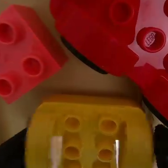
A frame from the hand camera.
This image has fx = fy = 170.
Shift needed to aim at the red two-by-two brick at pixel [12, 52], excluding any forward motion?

left by 3.5cm and up by 4.9cm

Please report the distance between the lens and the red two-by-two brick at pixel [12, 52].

7.1cm

